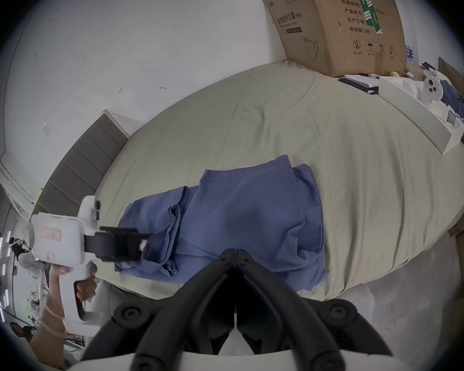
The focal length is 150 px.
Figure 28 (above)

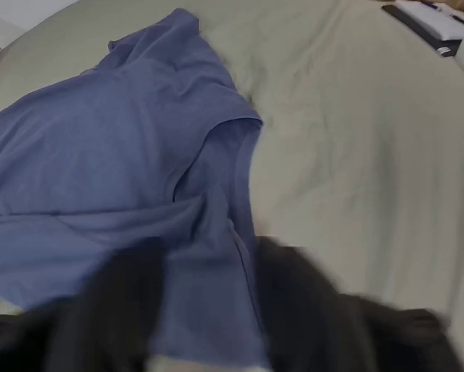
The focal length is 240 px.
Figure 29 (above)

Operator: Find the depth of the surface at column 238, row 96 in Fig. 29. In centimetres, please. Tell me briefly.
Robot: Roughly 24.5 cm.
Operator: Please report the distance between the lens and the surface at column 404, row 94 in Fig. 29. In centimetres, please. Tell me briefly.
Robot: Around 22.6 cm.
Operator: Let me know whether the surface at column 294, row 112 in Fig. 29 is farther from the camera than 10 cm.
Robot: yes
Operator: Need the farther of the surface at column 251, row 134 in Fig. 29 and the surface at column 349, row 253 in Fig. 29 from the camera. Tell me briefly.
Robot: The surface at column 251, row 134 in Fig. 29, I'd say.
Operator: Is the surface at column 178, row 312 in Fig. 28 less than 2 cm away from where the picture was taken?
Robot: no
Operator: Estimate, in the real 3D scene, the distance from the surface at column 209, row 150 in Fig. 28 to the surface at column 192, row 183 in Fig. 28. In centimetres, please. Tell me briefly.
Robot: Just about 10.5 cm.
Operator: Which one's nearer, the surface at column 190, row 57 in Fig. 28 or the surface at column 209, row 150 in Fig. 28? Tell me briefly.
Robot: That's the surface at column 209, row 150 in Fig. 28.
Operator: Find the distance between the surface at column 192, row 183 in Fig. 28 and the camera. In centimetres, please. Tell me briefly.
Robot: 32.3 cm or so.
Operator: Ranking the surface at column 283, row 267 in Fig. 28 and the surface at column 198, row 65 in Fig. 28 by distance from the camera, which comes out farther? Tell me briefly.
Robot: Probably the surface at column 198, row 65 in Fig. 28.
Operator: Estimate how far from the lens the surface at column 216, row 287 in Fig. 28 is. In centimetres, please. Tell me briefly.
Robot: I'd estimate 6.4 cm.
